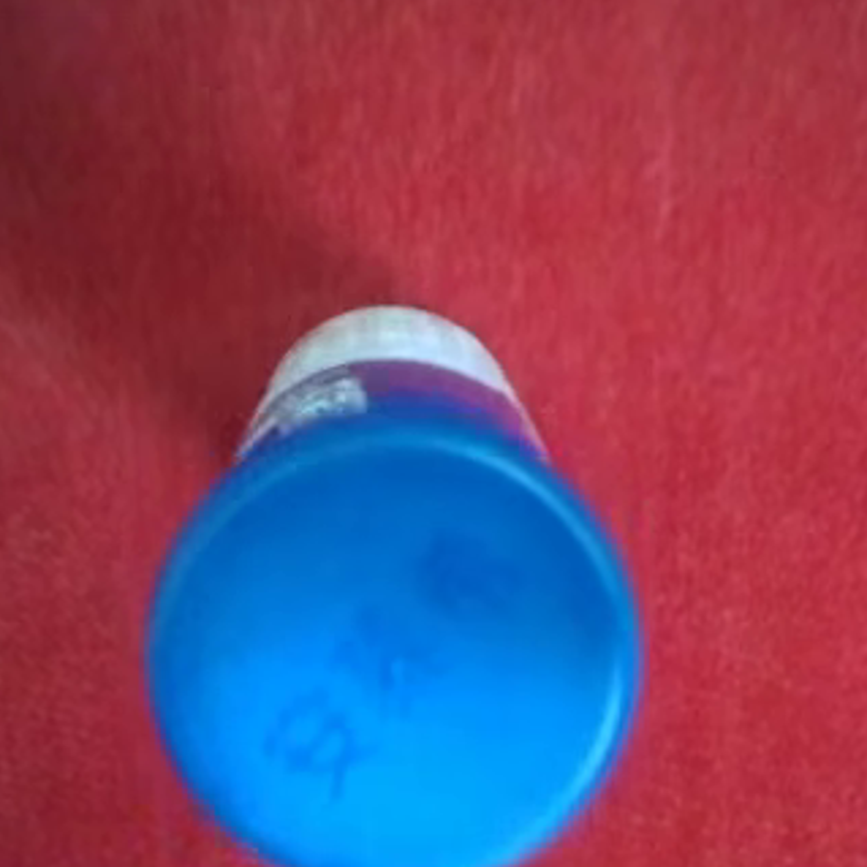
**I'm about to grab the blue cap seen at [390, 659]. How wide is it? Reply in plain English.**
From the image, the width of the blue cap seen at [390, 659] is estimated at 4.9 centimeters.

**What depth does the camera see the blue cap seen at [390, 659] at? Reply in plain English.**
The distance from the camera to the blue cap seen at [390, 659] is 16.6 centimeters.

